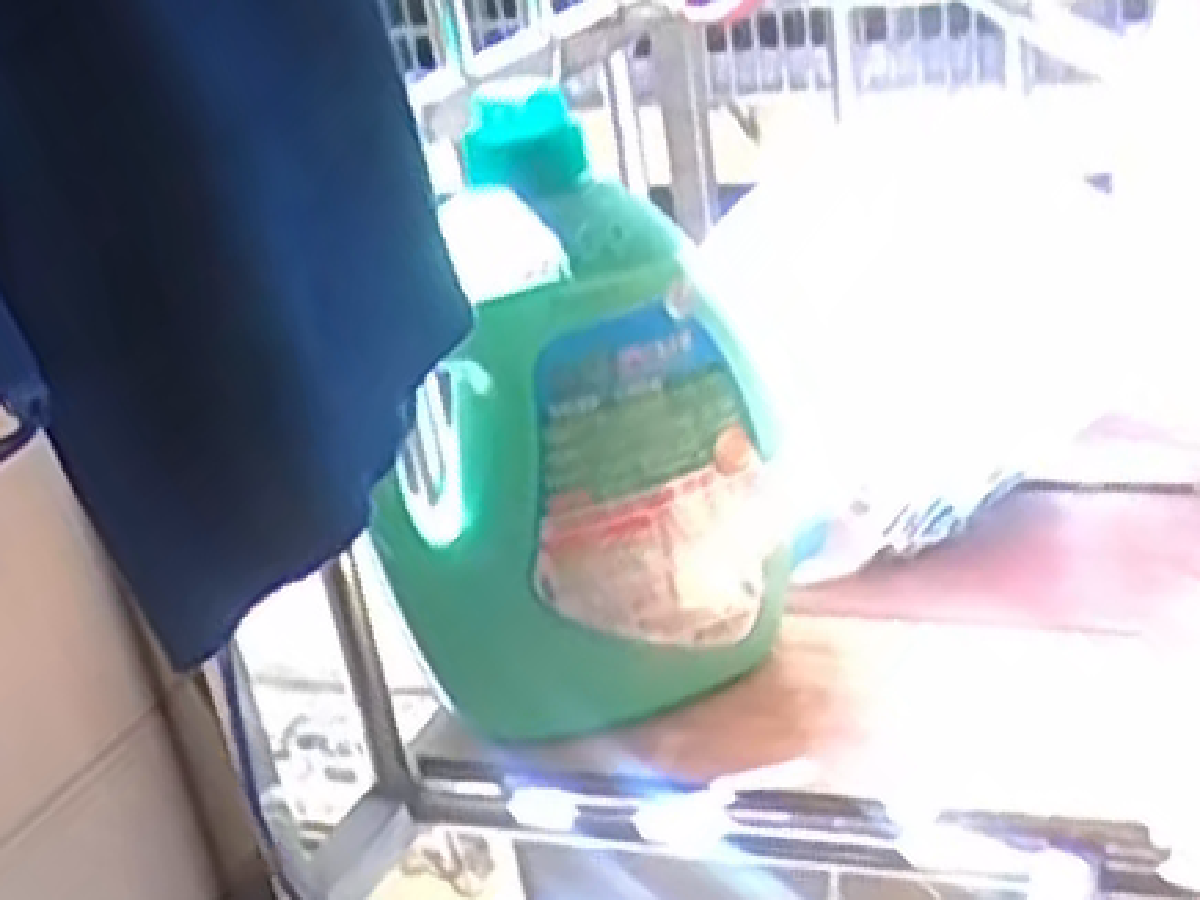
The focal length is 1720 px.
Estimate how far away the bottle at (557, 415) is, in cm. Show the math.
Endpoints: (536, 78), (598, 734)
Actual size ~ 30.8 cm
Apparent size = sqrt((598 - 536)**2 + (734 - 78)**2) = 659 px
Distance = focal length * actual size / apparent size = 1720 * 30.8 / 659 = 80.4 cm
